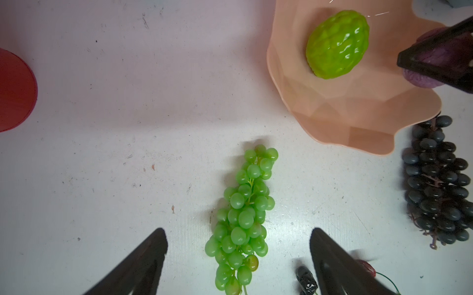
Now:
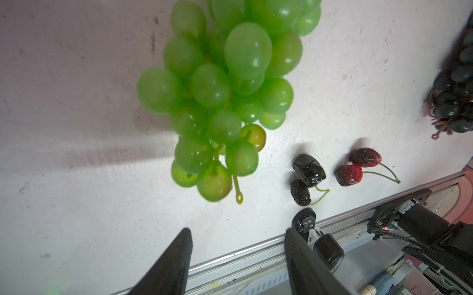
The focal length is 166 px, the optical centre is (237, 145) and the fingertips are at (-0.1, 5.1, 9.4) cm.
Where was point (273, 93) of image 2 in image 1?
[254, 243]
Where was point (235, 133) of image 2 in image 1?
[239, 263]
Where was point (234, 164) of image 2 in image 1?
[240, 278]
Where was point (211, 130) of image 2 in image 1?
[229, 262]
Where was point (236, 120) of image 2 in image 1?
[238, 257]
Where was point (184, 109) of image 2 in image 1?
[219, 253]
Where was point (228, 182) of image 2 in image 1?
[239, 287]
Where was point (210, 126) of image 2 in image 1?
[229, 260]
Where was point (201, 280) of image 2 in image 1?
out of view
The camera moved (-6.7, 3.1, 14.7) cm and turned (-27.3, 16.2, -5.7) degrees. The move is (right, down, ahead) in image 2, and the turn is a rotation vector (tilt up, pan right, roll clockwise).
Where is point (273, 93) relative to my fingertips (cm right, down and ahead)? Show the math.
In image 1: (254, 243)
Lens distortion: small
Corrected for the turn = (254, 243) rotated by (27.3, -16.2, 5.7) degrees = (202, 154)
Shift in x = 202 - 273 = -71 px
Pixels from centre = 202 - 237 = -35 px
Depth = (focal length * move right - pixels from centre * move ahead) / shift = (166 * (-6.7) - (-35) * 14.7) / (-71) = (-1112.2 - (-514.5)) / (-71) = -597.7 / (-71) = 8.4 cm
Right of the camera ≈ 1.9 cm
Down from the camera ≈ -2.4 cm
From the fingertips = (right, down, depth) - fingertips = (1.9, -2.4, 8.4) - (-0.1, 5.1, 9.4) = (2.0, -7.5, -1.0) cm
Between the fingers? no
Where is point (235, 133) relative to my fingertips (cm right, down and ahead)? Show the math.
In image 1: (239, 263)
Lens distortion: small
Corrected for the turn = (239, 263) rotated by (27.3, -16.2, 5.7) degrees = (188, 168)
Shift in x = 188 - 235 = -47 px
Pixels from centre = 188 - 237 = -49 px
Depth = (focal length * move right - pixels from centre * move ahead) / shift = (166 * (-6.7) - (-49) * 14.7) / (-47) = (-1112.2 - (-720.3)) / (-47) = -391.9 / (-47) = 8.3 cm
Right of the camera = (x - centre x) * depth / focal length = (235 - 237) * 8.3 / 166 = -0.1 cm
Down from the camera = (y - centre y) * depth / focal length = (133 - 145) * 8.3 / 166 = -0.6 cm
From the fingertips = (right, down, depth) - fingertips = (-0.1, -0.6, 8.3) - (-0.1, 5.1, 9.4) = (0.0, -5.7, -1.1) cm
Between the fingers? no
